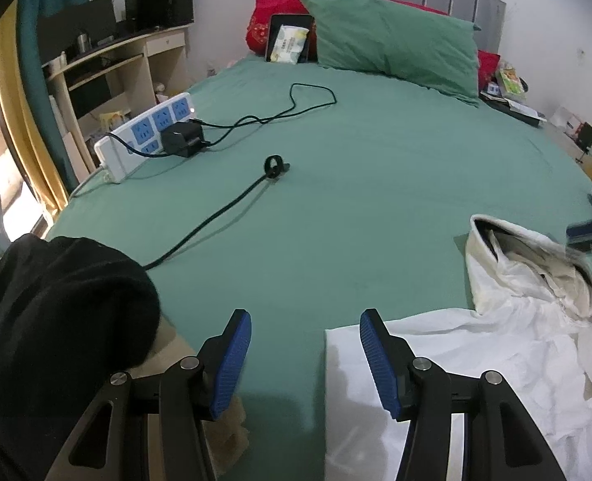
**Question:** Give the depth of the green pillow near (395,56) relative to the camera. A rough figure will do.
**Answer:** About 645 mm

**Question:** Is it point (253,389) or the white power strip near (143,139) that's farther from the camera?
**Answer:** The white power strip near (143,139)

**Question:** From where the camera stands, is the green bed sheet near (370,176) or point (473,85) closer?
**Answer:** The green bed sheet near (370,176)

